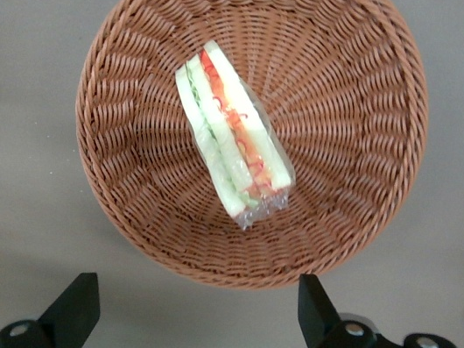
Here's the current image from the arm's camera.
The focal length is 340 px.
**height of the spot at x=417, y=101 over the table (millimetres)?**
It's 57mm up.

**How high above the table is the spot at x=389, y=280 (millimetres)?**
It's 0mm up.

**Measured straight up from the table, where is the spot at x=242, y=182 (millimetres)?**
Its height is 124mm.

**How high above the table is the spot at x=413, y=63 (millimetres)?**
It's 57mm up.

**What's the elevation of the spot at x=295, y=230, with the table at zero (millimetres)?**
It's 18mm up.

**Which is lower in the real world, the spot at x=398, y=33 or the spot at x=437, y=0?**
The spot at x=437, y=0 is lower.

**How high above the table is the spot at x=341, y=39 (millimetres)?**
Its height is 18mm.

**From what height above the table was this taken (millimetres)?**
It's 335mm up.

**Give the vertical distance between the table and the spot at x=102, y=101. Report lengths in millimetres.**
Its height is 42mm.

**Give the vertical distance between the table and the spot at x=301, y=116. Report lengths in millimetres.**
It's 17mm up.

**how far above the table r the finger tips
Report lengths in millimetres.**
The tips are 191mm up.

